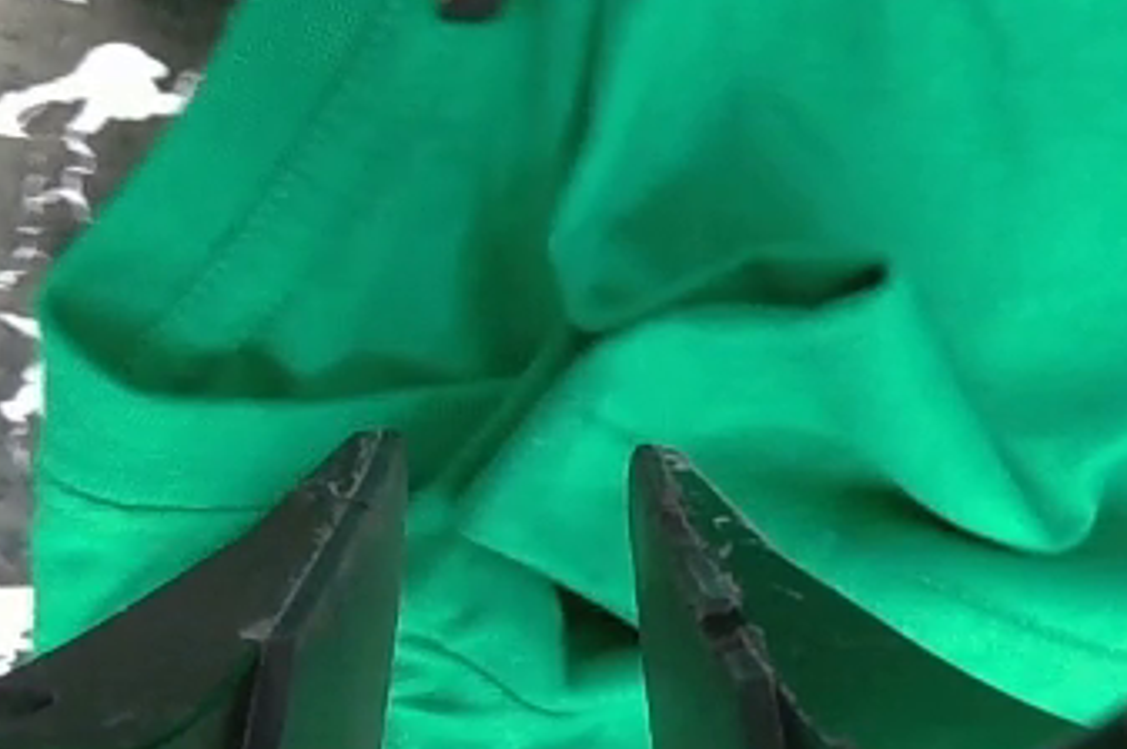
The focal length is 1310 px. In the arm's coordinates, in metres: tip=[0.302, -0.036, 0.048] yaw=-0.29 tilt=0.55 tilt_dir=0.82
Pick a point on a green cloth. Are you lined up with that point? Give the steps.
Green cloth: pixel (1021, 122)
Going straight down, the gripper lands at: (459, 363)
Error right in the picture ≈ 0.078 m
Error up in the picture ≈ 0.030 m
Picture right, in the arm's axes = (cos(yaw), sin(yaw)) = (cos(-0.29), sin(-0.29)) = (0.958, -0.286)
Picture up, in the arm's axes = (-sin(yaw), cos(yaw)) = (0.286, 0.958)
Move = error right × picture right + error up × picture up = 0.078 × (0.958, -0.286) + 0.030 × (0.286, 0.958) = (0.083, 0.006) m
New position = tip + move = (0.302, -0.036) + (0.083, 0.006) = (0.385, -0.030) m
Distance to move = √(0.083² + 0.006²) = 0.083 m
Lined up (within 0.02 m)? 0.083 ≥ 0.02, so no
